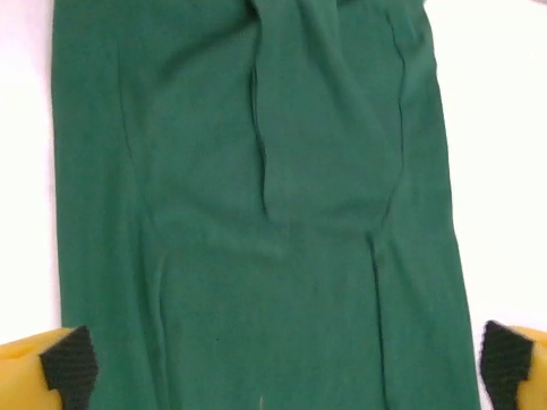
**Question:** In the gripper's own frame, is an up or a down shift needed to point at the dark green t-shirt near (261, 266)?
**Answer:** Down

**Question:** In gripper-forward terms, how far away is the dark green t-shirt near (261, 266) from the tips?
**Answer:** Approx. 18.6 cm

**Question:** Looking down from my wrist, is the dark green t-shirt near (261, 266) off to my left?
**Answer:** Yes

